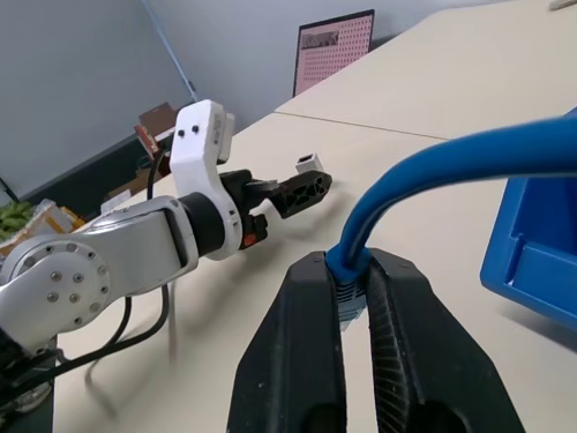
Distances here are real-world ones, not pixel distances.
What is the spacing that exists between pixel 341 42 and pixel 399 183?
1032mm

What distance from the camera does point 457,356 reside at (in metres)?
0.064

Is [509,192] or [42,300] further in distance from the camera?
[42,300]

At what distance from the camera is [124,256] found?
28.6cm

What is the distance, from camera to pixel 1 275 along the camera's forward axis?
25.3 cm

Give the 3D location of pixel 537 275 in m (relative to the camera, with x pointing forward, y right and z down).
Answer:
(0.183, 0.102, 0.024)

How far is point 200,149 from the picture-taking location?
333 mm

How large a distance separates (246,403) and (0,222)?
1841 mm

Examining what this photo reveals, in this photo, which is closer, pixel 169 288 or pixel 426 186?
pixel 426 186

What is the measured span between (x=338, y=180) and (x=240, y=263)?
5.07 inches

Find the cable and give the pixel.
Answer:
(489, 155)

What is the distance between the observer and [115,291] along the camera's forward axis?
0.939 ft

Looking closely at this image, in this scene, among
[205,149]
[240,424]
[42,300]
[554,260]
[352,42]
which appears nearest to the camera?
[240,424]

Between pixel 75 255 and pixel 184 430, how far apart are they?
11.9 centimetres

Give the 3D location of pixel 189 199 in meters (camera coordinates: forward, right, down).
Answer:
(0.331, -0.071, -0.012)

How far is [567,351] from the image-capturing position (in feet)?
0.637

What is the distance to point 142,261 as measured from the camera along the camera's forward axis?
0.295 meters

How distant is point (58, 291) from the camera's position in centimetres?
25.7
